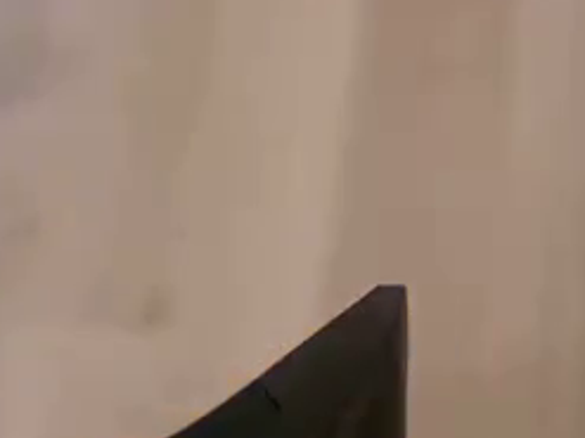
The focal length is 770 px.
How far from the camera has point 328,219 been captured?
242mm

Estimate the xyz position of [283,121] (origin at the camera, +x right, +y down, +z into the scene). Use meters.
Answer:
(-0.002, -0.032, 0.254)

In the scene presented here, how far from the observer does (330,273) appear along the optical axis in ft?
0.78

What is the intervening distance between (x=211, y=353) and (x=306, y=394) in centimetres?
18.0

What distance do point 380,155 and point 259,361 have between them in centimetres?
7.3

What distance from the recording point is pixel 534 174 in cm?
21.9

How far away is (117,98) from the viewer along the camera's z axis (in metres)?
0.28

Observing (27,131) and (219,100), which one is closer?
(219,100)

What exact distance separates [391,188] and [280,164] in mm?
38

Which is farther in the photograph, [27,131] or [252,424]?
[27,131]

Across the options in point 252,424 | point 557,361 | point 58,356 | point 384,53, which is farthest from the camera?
point 58,356

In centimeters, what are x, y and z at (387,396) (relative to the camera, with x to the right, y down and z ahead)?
(1.1, 2.0, 8.6)

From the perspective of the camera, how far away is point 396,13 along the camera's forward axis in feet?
0.80

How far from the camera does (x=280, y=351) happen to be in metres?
0.24

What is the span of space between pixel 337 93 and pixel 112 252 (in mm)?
90

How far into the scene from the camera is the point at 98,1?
0.29 m

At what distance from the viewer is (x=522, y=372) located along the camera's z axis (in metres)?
0.21

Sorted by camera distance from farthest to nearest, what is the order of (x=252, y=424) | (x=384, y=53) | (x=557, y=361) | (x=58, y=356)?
(x=58, y=356)
(x=384, y=53)
(x=557, y=361)
(x=252, y=424)

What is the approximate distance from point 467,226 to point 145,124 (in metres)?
0.12

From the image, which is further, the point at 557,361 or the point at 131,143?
the point at 131,143

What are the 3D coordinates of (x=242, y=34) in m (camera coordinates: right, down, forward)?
(-0.016, -0.062, 0.266)

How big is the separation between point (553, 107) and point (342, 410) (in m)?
0.17

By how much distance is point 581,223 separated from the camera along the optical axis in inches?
8.31
